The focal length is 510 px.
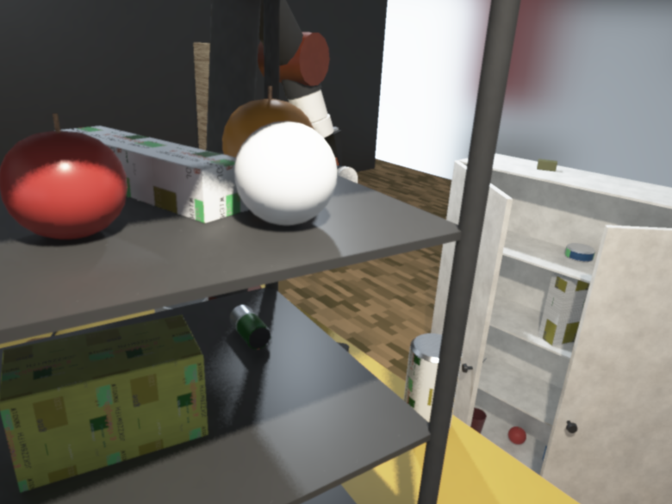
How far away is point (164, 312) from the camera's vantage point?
57.4 centimetres

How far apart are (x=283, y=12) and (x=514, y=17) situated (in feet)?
2.186

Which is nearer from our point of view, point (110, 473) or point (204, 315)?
point (110, 473)

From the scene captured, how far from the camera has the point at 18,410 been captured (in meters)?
0.322

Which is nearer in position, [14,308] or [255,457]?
[14,308]

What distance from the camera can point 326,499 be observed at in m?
0.562

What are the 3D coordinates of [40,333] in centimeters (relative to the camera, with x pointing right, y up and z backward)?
(-12.6, -3.5, -21.8)

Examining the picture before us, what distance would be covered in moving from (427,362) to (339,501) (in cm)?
18.8

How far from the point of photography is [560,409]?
1293mm

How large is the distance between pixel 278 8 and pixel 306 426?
40.7 centimetres

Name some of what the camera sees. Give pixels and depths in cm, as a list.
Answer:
- battery (250, 326): 50.8 cm
- ball (285, 173): 30.2 cm
- box (174, 175): 34.2 cm

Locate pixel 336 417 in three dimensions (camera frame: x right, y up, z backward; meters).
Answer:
(0.000, -0.138, -0.428)

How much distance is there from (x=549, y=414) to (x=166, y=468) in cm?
163.8

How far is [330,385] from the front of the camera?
18.38 inches

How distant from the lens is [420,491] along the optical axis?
44.2 centimetres

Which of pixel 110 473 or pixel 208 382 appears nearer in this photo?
pixel 110 473

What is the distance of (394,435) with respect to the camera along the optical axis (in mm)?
411

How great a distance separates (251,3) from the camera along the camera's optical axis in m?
0.776
